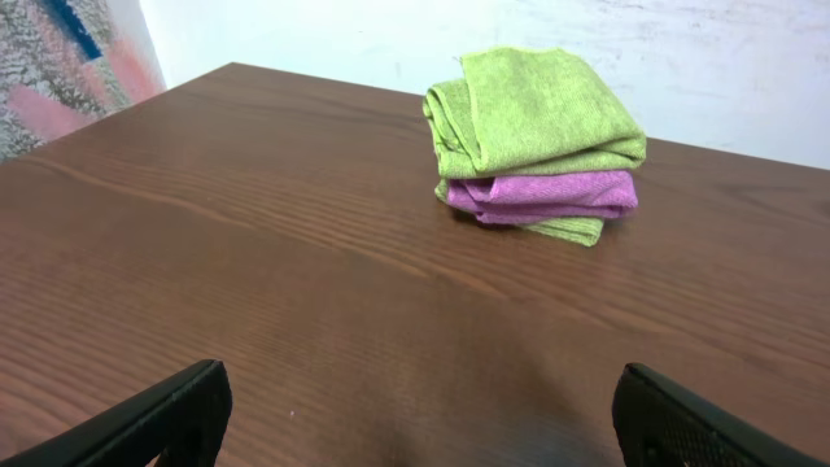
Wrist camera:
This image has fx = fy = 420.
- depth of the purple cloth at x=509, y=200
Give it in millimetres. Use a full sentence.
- The distance between the lens and the purple cloth at x=509, y=200 is 321 millimetres.
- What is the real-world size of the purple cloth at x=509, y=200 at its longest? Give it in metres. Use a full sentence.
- The actual length of the purple cloth at x=509, y=200 is close to 0.148 metres.
